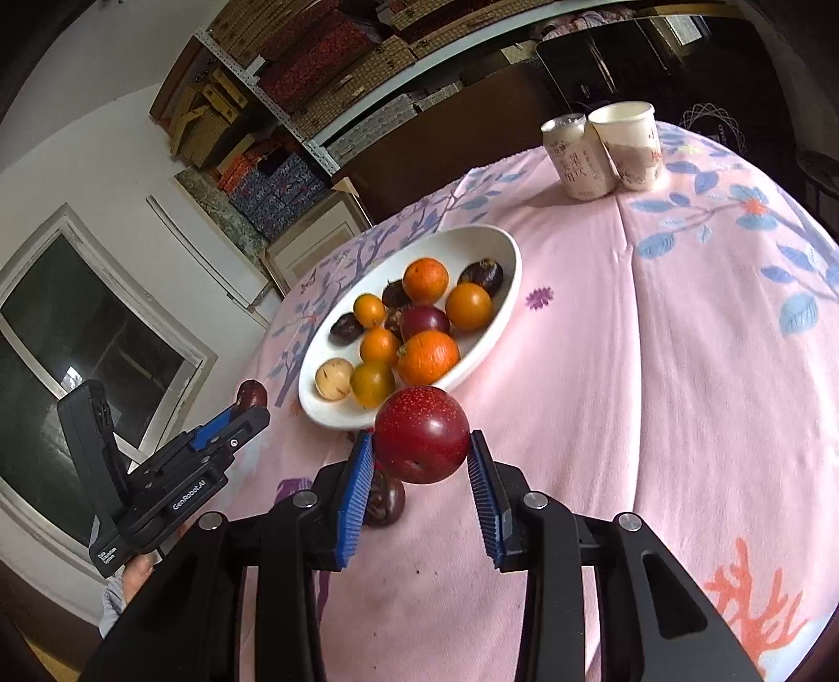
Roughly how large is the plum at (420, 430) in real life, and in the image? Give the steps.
True span ~ 3.7 cm
Opposite edges: (418, 386), (424, 484)
Span in pixels = sqrt((424 - 418)**2 + (484 - 386)**2) = 98 px
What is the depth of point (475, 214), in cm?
41.1
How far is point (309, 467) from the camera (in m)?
0.29
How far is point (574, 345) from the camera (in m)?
0.20
